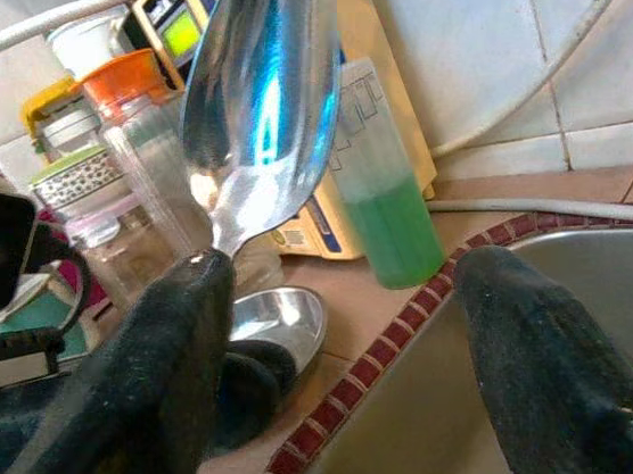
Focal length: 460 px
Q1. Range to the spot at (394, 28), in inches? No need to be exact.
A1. 18 in

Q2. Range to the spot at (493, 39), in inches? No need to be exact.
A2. 16 in

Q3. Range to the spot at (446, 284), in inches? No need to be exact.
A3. 14 in

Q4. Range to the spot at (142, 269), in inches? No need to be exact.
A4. 18 in

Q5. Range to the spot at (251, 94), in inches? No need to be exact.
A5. 5 in

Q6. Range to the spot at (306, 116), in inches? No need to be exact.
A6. 5 in

